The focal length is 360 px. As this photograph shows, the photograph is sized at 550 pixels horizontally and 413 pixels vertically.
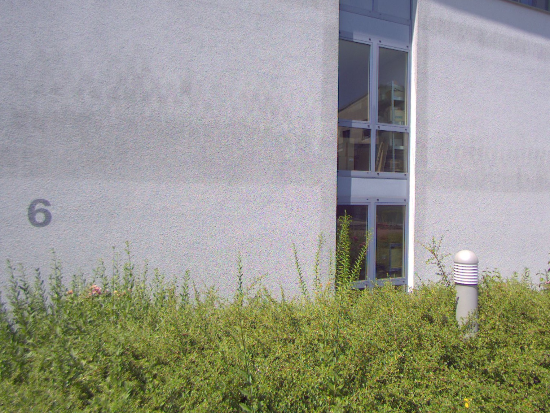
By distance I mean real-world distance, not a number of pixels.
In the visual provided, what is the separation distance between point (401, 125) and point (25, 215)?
7.06 meters

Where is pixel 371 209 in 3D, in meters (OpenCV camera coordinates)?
(2.51, 0.06, 9.09)

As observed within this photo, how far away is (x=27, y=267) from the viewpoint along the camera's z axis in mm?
5307

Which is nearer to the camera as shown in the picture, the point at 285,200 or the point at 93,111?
the point at 93,111

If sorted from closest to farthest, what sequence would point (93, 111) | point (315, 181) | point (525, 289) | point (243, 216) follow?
point (93, 111) < point (243, 216) < point (315, 181) < point (525, 289)

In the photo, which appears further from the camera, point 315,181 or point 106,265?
point 315,181

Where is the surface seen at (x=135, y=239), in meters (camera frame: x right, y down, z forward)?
(-2.22, 0.50, 5.77)

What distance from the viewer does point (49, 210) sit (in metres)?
5.38

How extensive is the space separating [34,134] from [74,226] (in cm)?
139

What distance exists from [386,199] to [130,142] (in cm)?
507

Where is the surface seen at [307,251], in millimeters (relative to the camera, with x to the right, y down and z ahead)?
(627, 821, 6766)

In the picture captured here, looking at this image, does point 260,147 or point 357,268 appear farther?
point 357,268

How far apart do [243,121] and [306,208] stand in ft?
6.29

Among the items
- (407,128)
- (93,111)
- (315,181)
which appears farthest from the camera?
(407,128)

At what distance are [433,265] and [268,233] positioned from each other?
3951 millimetres

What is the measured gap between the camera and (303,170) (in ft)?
21.9

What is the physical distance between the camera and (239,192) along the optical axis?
6.32 meters

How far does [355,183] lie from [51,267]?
5.47 meters

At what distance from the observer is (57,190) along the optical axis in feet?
17.7

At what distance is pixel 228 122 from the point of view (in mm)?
6178

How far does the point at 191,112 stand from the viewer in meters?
5.98

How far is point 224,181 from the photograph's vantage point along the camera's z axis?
619cm

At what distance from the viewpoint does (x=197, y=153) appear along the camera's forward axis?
6.05m
